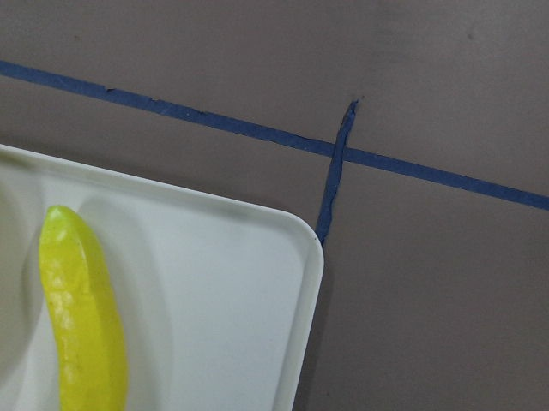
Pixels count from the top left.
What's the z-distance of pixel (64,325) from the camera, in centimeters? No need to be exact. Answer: 23 centimeters.
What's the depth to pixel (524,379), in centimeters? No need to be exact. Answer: 28 centimeters.
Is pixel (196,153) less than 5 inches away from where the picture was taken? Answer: No.
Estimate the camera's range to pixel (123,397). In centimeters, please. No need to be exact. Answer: 24 centimeters.
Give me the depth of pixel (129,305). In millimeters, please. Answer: 263 millimeters.
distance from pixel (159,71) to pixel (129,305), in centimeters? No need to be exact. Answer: 16 centimeters.
